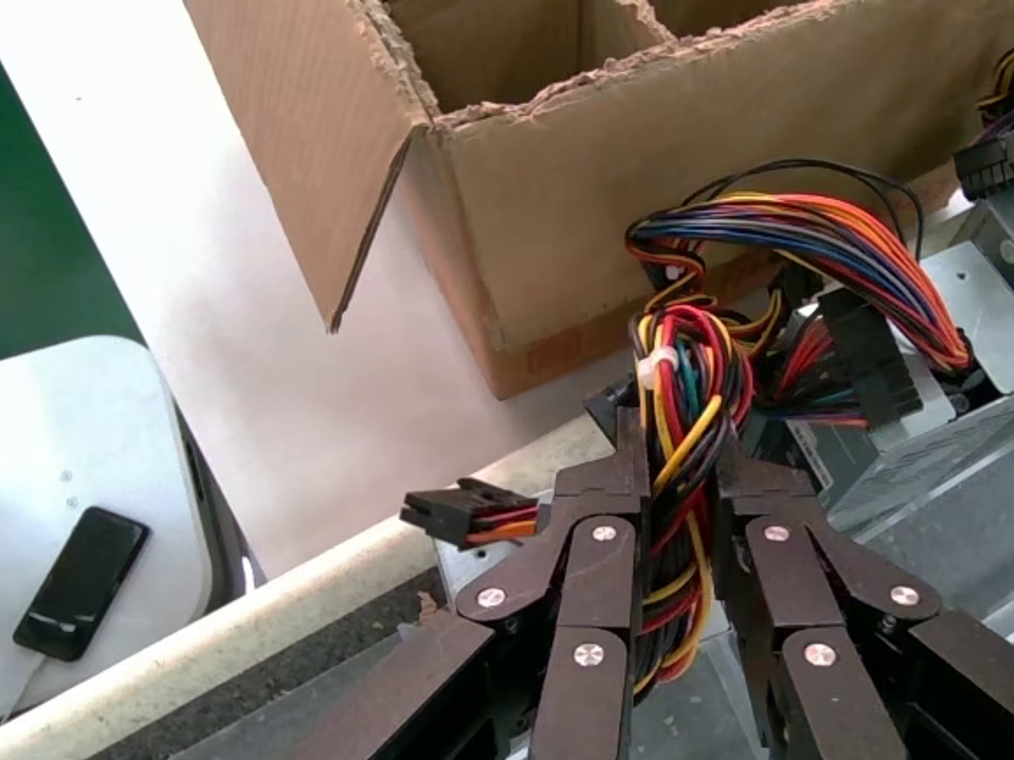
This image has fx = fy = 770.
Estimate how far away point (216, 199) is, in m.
0.564
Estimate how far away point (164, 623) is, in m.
0.919
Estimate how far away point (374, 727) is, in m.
0.080
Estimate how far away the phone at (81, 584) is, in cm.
93.5
